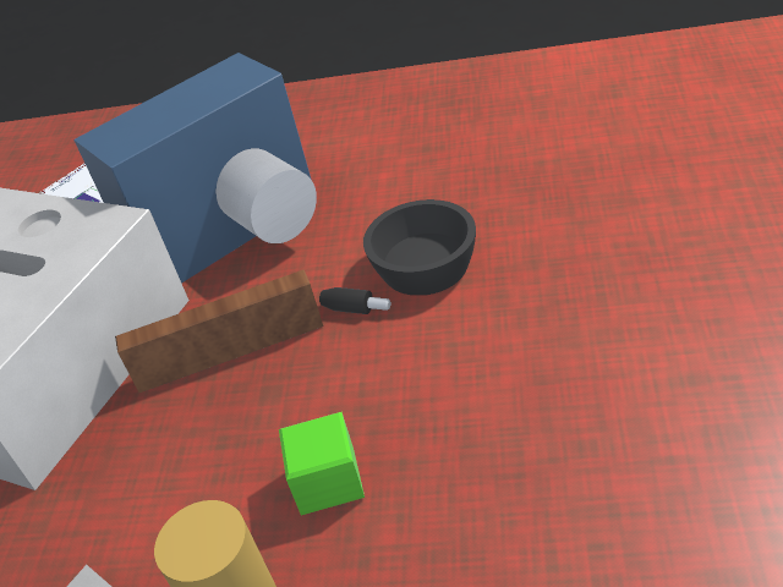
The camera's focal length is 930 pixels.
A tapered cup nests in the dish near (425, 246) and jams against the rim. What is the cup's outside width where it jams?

About 49 millimeters.

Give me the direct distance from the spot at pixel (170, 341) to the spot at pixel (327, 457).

About 112 millimeters.

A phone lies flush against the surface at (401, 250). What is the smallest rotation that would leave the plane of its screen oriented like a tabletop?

About 1°.

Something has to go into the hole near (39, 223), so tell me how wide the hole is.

About 21 millimeters.

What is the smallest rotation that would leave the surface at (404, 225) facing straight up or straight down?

About 74°.

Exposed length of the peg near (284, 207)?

About 34 millimeters.

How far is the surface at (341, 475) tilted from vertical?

About 0°.

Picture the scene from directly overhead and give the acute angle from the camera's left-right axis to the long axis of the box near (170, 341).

About 19°.

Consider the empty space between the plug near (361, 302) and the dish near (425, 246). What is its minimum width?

About 9 millimeters.

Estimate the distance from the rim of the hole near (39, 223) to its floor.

About 4 millimeters.

